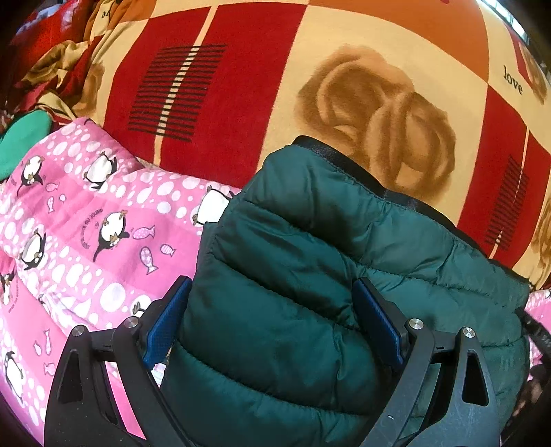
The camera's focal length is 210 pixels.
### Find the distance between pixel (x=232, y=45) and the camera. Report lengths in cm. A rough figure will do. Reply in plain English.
Measured from the camera, pixel (x=232, y=45) is 19 cm away.

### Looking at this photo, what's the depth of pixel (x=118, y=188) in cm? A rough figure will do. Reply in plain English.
Pixel (x=118, y=188) sits 19 cm from the camera.

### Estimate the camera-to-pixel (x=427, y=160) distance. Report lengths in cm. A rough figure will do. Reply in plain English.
Pixel (x=427, y=160) appears at a camera distance of 19 cm.

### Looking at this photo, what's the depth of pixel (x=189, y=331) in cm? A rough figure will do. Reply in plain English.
The depth of pixel (x=189, y=331) is 9 cm.

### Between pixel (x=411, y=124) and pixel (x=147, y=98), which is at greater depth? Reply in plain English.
Out of pixel (x=411, y=124) and pixel (x=147, y=98), the one further from the camera is pixel (x=147, y=98).

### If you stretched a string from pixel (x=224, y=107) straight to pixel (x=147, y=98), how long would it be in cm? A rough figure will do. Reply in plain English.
The segment joining pixel (x=224, y=107) and pixel (x=147, y=98) has a length of 12 cm.

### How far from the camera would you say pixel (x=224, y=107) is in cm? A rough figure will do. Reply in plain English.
The distance from the camera to pixel (x=224, y=107) is 21 cm.

